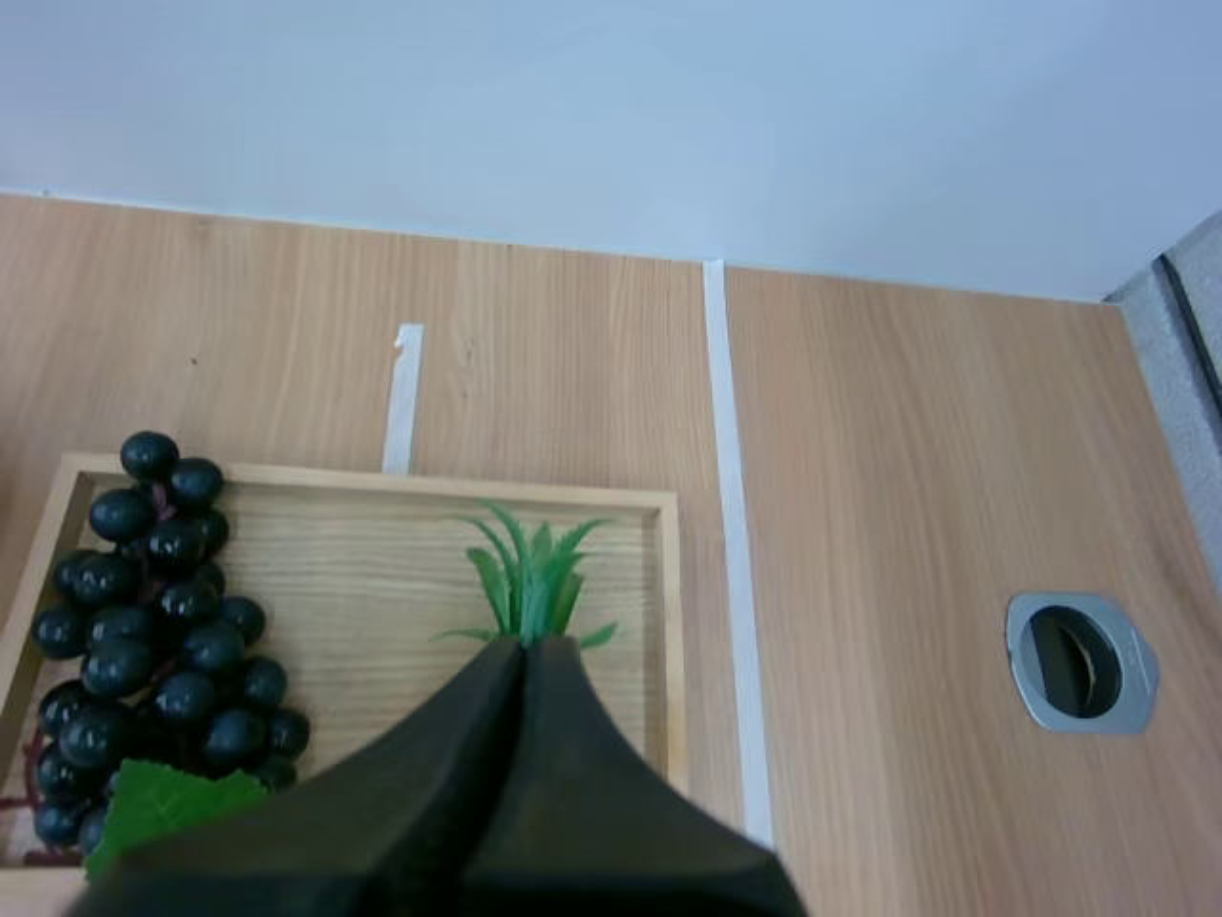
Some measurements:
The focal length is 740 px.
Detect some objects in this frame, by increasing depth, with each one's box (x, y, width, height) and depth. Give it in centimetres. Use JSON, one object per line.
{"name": "black grape bunch", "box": [25, 432, 284, 430], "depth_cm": 25.0}
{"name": "wooden tray", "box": [0, 455, 687, 451], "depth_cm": 31.8}

